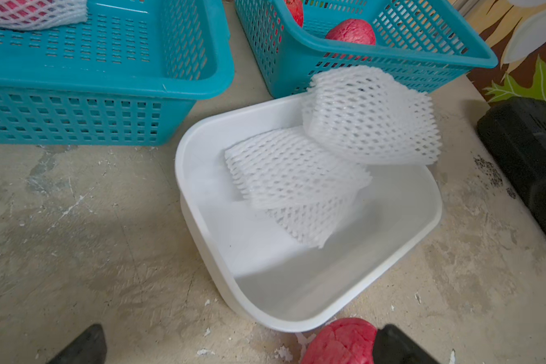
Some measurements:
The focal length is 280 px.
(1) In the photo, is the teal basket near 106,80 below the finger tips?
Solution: no
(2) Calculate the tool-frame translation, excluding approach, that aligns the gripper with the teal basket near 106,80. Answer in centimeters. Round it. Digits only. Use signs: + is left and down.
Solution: (8, -7)
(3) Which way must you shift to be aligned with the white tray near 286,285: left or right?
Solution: right
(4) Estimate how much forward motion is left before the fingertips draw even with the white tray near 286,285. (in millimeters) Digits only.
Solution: 122
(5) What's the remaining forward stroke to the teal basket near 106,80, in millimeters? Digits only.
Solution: 107
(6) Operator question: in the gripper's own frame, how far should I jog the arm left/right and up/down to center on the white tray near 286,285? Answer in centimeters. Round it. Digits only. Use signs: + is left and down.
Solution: (-4, 10)
